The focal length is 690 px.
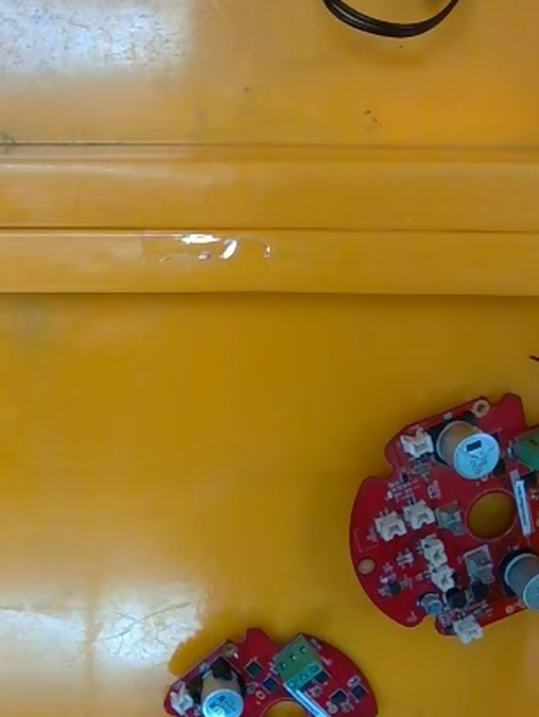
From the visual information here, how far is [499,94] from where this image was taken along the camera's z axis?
22.4 cm

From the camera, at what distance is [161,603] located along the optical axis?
26.7cm

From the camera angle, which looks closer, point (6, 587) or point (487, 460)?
point (487, 460)

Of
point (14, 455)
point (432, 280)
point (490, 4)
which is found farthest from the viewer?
point (14, 455)

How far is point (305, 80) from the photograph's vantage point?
220 mm

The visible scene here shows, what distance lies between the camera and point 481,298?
0.24 metres

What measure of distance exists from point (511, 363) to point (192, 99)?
0.455ft

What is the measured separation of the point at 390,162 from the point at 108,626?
0.679ft

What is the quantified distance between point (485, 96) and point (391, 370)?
0.298 ft

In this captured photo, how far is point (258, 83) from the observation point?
0.22 metres

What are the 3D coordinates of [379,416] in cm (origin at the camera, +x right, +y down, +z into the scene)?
(3.9, 2.1, 25.0)

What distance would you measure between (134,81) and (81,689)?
23.5cm

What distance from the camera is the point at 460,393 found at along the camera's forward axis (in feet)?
0.82

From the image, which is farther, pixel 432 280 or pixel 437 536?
pixel 437 536

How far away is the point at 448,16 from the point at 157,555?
0.21 metres

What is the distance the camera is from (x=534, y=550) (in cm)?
26.2

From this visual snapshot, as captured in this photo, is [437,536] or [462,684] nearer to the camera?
[437,536]

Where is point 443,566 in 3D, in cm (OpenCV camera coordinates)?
(6.3, 7.6, 25.0)

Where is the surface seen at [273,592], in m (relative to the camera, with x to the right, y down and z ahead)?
(0.002, 0.093, 0.268)

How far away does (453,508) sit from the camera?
0.25 metres

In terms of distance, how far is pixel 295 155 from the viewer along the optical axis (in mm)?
217

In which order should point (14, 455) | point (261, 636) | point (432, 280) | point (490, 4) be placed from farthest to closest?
point (261, 636)
point (14, 455)
point (490, 4)
point (432, 280)

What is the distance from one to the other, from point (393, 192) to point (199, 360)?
0.326 ft
